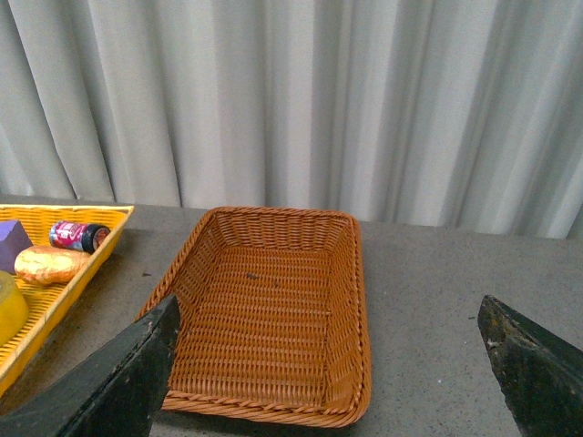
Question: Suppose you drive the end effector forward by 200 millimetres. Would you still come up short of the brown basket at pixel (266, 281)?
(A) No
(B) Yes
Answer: B

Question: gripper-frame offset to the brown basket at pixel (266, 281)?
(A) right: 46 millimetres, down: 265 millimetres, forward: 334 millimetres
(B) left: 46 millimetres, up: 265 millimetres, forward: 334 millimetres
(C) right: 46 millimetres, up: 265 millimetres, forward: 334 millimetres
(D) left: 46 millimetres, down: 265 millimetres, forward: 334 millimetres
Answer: D

